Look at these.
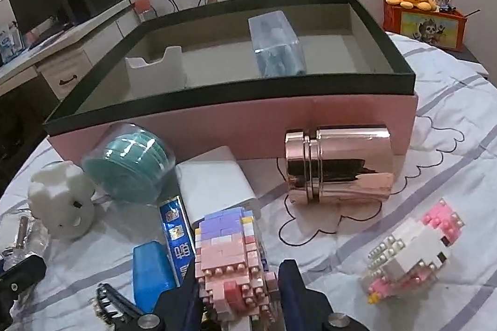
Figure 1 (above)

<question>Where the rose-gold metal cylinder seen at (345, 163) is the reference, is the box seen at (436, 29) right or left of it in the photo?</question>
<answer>right</answer>
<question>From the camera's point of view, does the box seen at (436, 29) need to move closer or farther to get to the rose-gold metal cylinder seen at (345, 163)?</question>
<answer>closer</answer>
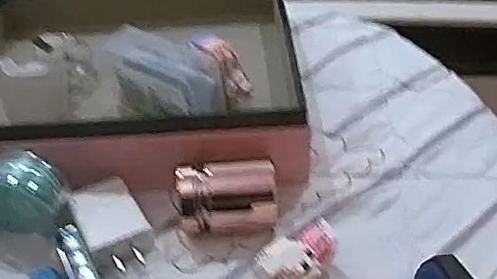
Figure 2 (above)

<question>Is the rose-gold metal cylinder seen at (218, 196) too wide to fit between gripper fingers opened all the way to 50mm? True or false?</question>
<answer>False</answer>
